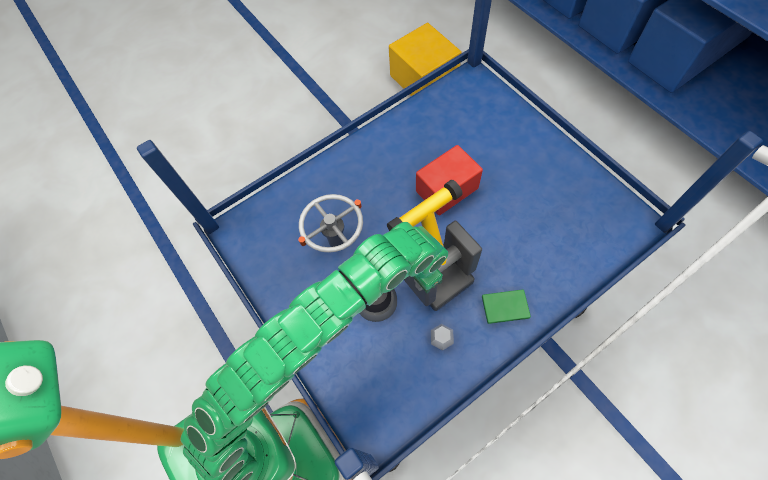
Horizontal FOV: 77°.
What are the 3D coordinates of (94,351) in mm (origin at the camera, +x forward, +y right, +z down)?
(2374, -1429, 550)

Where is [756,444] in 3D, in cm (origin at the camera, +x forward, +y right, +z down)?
(204.2, 158.1, 86.8)

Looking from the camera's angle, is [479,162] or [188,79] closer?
[479,162]

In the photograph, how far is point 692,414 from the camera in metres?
2.106

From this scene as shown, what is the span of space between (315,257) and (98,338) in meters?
1.524

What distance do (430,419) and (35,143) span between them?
9.858 feet

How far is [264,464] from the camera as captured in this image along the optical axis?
131.0 centimetres

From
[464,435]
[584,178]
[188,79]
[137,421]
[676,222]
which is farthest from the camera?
[188,79]

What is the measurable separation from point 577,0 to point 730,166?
186.9 cm

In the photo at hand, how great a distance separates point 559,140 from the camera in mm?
1719

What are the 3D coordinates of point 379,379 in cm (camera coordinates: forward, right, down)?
(139.4, -1.3, 40.4)

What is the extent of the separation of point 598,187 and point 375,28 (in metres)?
2.179

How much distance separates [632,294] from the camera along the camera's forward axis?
2.352 m

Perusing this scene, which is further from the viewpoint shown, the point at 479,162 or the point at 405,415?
the point at 479,162

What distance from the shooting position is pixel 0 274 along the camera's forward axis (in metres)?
2.587

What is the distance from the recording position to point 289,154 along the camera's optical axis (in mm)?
2825

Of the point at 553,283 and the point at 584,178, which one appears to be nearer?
the point at 553,283

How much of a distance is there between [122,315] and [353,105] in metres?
1.742

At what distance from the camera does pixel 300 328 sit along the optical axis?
865 millimetres

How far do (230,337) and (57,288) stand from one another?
1003 millimetres

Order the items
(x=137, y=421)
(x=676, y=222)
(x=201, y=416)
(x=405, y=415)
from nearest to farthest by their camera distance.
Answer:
(x=201, y=416)
(x=137, y=421)
(x=405, y=415)
(x=676, y=222)

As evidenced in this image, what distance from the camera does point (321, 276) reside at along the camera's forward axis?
5.059ft

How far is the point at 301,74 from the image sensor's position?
3.084 meters
